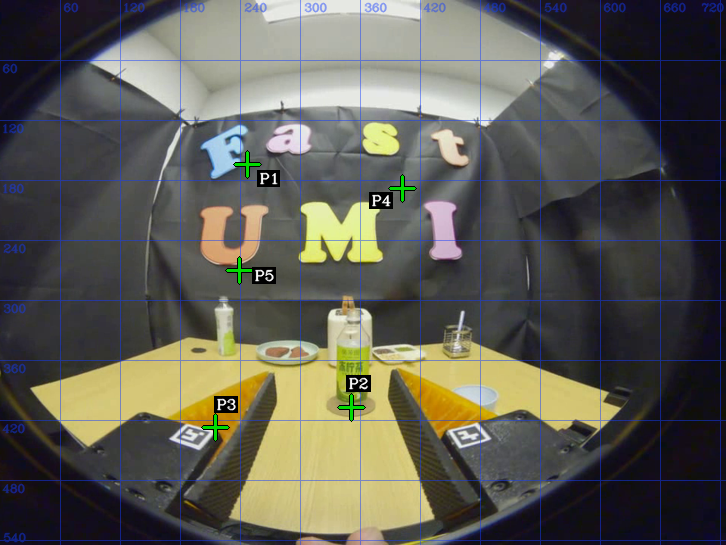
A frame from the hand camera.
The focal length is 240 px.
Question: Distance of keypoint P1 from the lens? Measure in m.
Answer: Approximately 0.897 meters.

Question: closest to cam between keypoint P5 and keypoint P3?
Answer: Keypoint P3.

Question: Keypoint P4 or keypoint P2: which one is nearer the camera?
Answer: Keypoint P2.

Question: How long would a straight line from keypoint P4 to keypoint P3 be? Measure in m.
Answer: Approximately 1.072 meters.

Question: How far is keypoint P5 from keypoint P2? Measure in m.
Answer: Approximately 0.724 meters.

